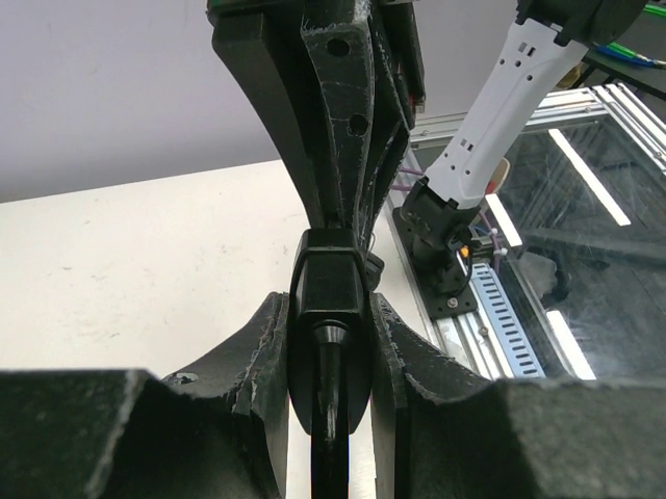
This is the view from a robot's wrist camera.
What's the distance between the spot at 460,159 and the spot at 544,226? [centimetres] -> about 27.5 centimetres
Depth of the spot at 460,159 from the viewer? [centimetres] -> about 45.7 centimetres
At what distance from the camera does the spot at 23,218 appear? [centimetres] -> about 67.2 centimetres
